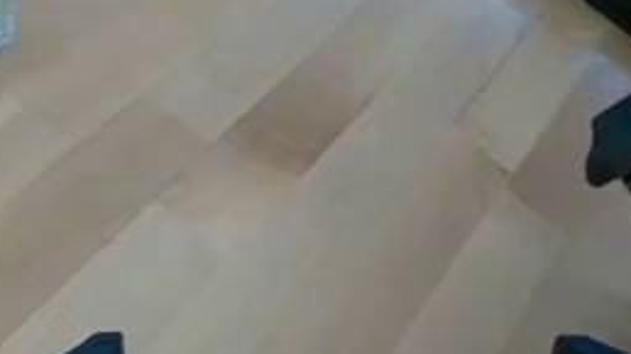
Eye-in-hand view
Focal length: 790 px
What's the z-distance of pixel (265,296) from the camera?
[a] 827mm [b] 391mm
b
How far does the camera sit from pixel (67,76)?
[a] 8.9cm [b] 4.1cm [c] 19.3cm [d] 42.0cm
d
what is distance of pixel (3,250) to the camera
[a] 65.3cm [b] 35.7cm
b
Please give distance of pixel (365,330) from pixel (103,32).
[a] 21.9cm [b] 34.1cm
a
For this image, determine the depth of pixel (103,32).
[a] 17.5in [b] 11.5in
a
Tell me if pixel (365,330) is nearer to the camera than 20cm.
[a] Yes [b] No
b
